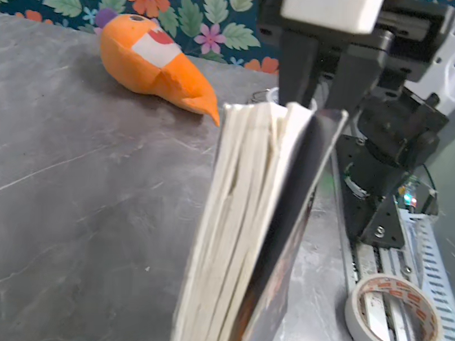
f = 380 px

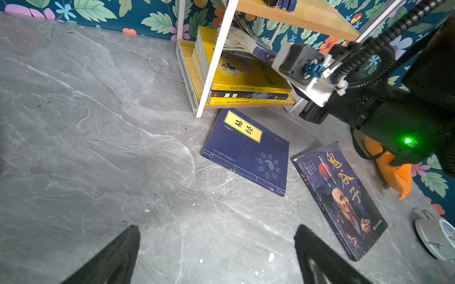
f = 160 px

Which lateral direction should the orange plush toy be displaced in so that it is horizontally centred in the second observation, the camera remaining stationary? Left.
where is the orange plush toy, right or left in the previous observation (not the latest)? Left.
